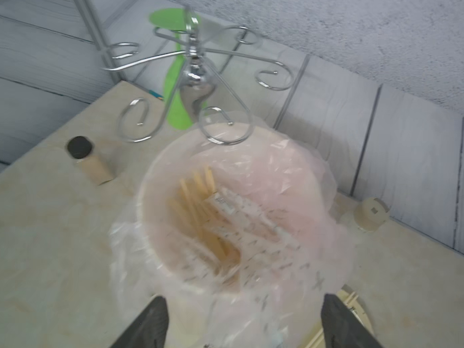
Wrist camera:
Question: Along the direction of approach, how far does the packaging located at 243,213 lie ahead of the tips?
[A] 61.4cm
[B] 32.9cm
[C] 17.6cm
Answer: C

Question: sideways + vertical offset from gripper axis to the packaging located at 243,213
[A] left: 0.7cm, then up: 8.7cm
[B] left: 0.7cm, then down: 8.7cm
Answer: B

